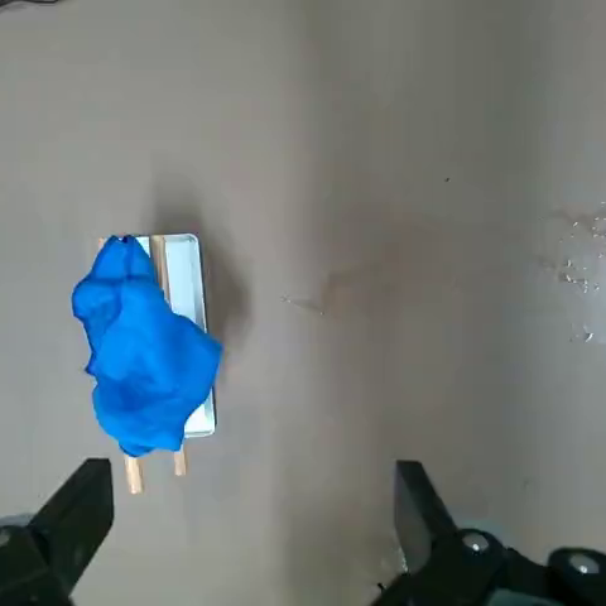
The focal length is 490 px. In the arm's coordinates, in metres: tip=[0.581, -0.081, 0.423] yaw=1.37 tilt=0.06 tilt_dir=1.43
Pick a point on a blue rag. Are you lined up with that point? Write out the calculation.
Blue rag: at (152, 365)
Going straight down, the gripper lands at: (260, 308)
Gap right in the picture ≈ -0.092 m
Gap up in the picture ≈ -0.030 m
Picture right, in the arm's axes = (cos(yaw), sin(yaw)) = (cos(1.37), sin(1.37)) = (0.199, 0.980)
Picture up, in the arm's axes = (-sin(yaw), cos(yaw)) = (-0.980, 0.199)
Move = gap right × picture right + gap up × picture up = -0.092 × (0.199, 0.980) + (-0.030) × (-0.980, 0.199) = (0.011, -0.096) m
Goal = tip + move = (0.581, -0.081) + (0.011, -0.096) = (0.592, -0.177) m
Length of the move = √(0.011² + (-0.096)²) = 0.097 m
Lined up (within 0.02 m)? 0.097 ≥ 0.02, so no
